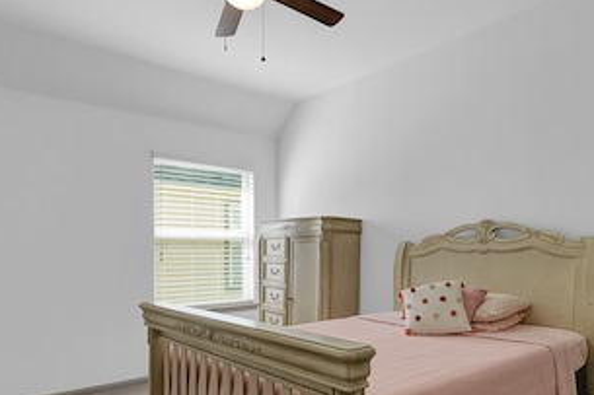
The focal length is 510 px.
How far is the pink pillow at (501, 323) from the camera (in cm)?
279.1
